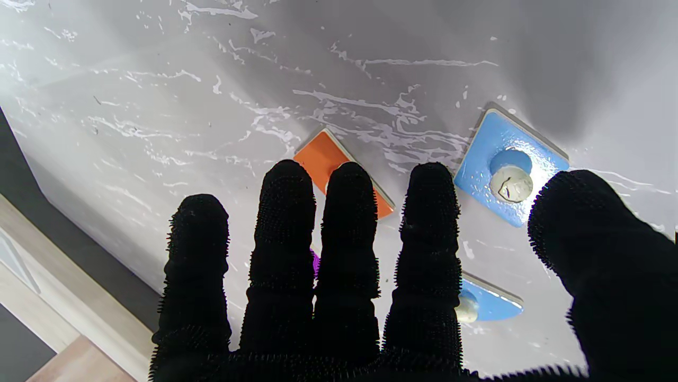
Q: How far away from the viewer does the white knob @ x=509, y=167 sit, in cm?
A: About 10.4 centimetres from the camera.
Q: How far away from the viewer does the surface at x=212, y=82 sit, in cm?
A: About 15.8 centimetres from the camera.
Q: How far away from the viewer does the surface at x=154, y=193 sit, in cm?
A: About 27.5 centimetres from the camera.
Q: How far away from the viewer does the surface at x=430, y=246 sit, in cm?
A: About 9.3 centimetres from the camera.
